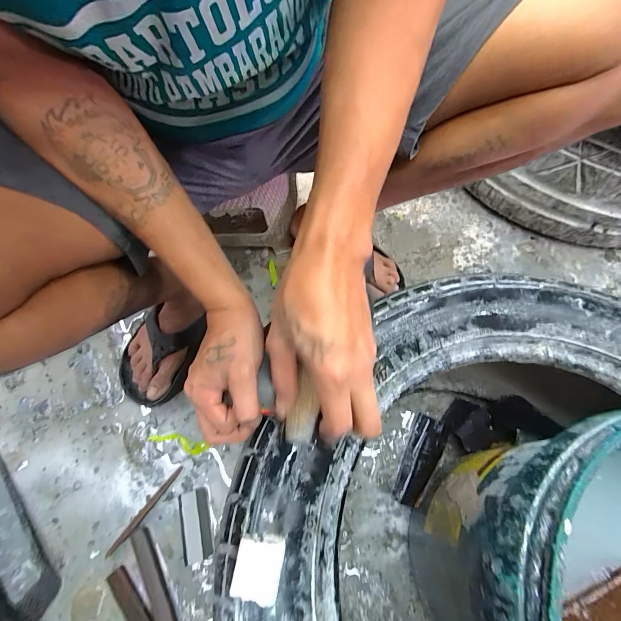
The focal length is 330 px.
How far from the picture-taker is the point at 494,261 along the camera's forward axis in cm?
67.8

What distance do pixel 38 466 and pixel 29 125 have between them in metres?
0.490

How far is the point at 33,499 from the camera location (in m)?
0.446

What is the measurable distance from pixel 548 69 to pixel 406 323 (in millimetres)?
251

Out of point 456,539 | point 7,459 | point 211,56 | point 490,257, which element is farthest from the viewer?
point 490,257

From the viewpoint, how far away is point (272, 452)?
11.35 inches

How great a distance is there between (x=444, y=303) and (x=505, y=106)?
195 millimetres

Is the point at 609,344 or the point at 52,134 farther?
the point at 609,344

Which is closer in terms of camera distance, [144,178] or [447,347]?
[144,178]

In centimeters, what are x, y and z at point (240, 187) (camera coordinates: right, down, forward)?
(-8.9, -15.3, 41.3)

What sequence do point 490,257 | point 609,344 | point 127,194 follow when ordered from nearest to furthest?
1. point 127,194
2. point 609,344
3. point 490,257

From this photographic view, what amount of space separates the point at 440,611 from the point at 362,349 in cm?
32.0

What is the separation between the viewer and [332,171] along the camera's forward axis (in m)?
0.226

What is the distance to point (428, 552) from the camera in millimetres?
374

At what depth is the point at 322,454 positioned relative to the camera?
0.296 meters

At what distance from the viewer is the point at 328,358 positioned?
20.9 cm

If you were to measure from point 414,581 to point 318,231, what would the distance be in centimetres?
49.1

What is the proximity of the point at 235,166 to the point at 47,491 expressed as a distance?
537 millimetres

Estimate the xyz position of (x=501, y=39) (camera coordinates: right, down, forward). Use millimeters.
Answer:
(163, -231, 300)

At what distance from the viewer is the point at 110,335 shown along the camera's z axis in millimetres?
544

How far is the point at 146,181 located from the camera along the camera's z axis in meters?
0.259

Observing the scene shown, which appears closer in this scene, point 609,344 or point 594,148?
point 609,344

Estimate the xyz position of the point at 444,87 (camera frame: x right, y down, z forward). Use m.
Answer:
(0.129, -0.215, 0.334)
